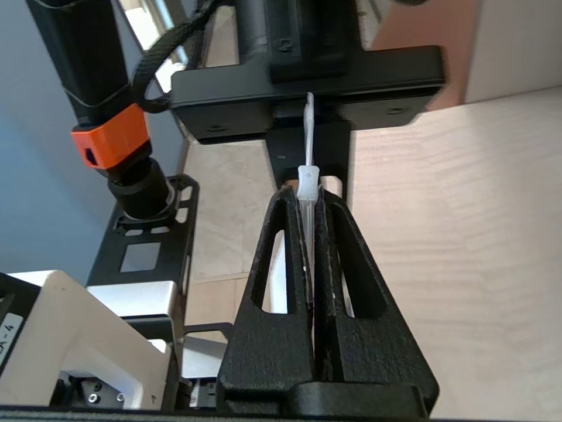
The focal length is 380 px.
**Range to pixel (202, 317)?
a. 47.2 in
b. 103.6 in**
a. 47.2 in

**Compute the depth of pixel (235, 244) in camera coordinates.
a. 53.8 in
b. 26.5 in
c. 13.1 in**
a. 53.8 in

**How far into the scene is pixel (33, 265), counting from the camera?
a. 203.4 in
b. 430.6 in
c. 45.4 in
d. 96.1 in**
c. 45.4 in

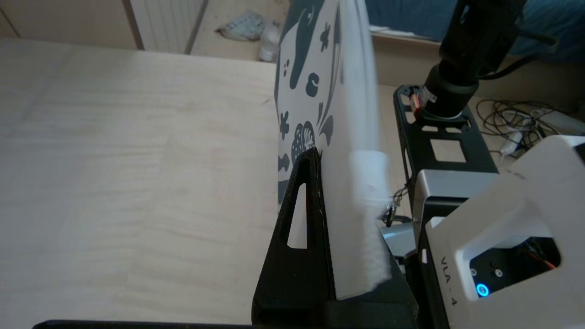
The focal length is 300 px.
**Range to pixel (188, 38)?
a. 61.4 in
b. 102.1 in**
a. 61.4 in

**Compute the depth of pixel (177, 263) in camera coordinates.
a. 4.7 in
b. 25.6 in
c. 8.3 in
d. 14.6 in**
c. 8.3 in

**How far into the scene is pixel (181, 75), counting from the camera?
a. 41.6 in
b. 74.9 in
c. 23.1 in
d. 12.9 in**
d. 12.9 in

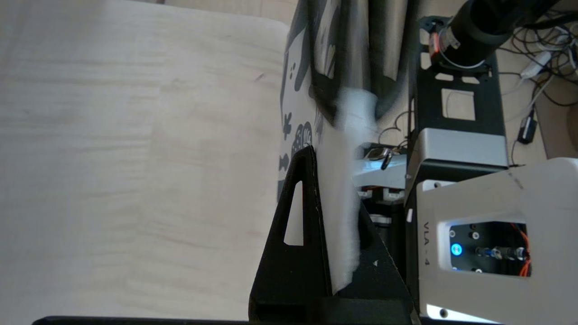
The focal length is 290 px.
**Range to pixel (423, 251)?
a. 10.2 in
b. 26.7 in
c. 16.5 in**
c. 16.5 in

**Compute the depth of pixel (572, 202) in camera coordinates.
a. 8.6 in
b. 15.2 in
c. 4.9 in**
a. 8.6 in

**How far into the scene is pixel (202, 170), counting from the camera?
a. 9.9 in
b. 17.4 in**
a. 9.9 in

